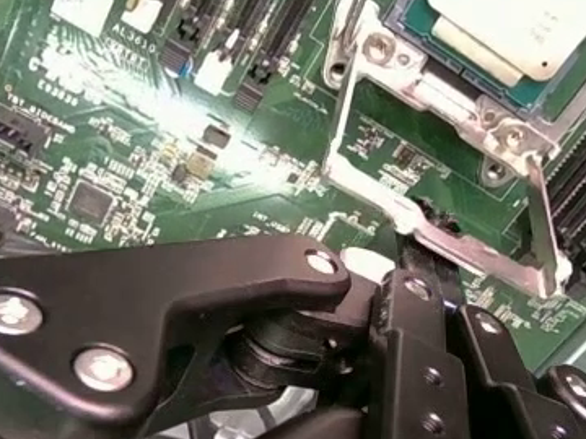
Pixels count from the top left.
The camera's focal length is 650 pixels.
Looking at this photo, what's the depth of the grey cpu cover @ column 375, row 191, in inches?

6.2 in or so.

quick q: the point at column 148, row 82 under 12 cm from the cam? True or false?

false

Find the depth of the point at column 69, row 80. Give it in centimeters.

19.1 cm, roughly.

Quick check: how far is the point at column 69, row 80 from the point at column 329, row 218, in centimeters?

My estimate is 8.4 cm.

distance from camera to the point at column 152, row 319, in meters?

0.082 m from the camera.

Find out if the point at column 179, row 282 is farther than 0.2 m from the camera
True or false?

false

